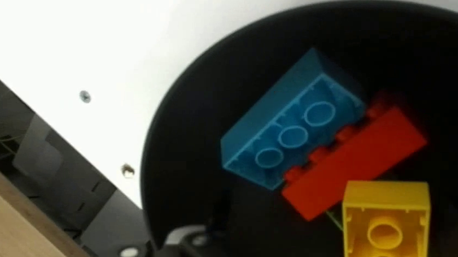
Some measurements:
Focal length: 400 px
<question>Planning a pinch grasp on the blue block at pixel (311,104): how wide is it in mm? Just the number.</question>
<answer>30</answer>
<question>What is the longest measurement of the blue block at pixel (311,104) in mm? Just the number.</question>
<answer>59</answer>
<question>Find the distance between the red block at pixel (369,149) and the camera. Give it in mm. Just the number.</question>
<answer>156</answer>
